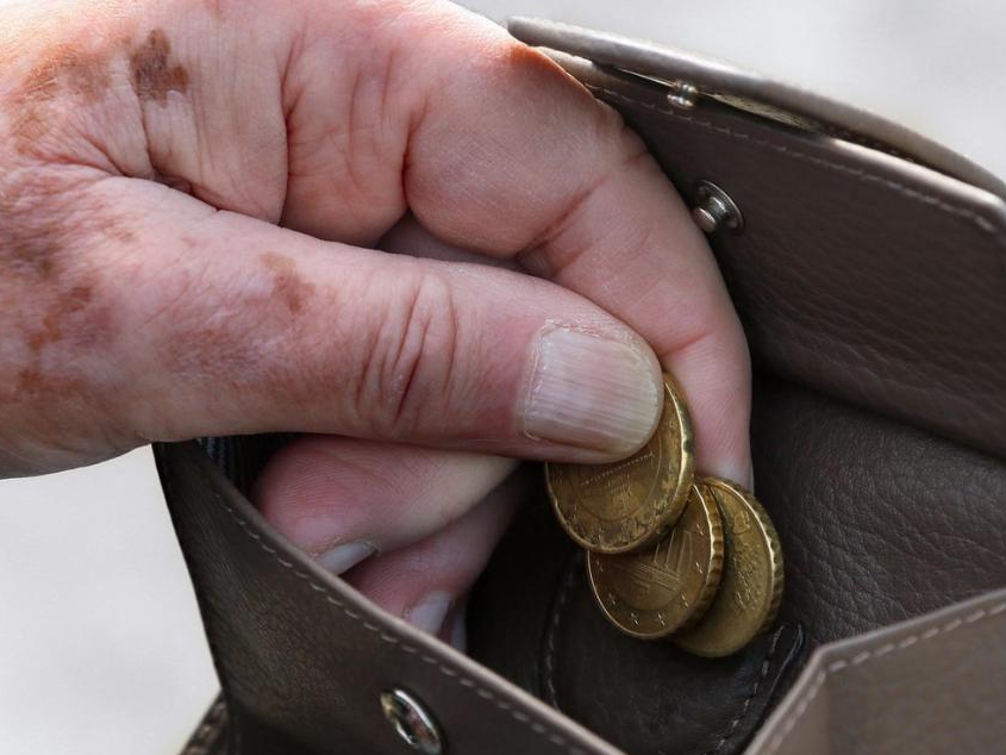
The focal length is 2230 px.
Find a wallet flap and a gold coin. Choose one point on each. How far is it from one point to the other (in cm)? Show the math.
Wallet flap: at (862, 256), depth ≈ 27.1 cm
Gold coin: at (739, 575), depth ≈ 28.9 cm
Difference across the image ≈ 4.2 cm
Depth difference = 28.9 − 27.1 = 1.8 cm
Distance = √(difference across the image² + depth difference²) = √(4.2² + 1.8²) = 4.6 cm
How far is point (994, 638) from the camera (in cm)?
25.7
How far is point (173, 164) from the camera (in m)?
0.290
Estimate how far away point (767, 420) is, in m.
0.302
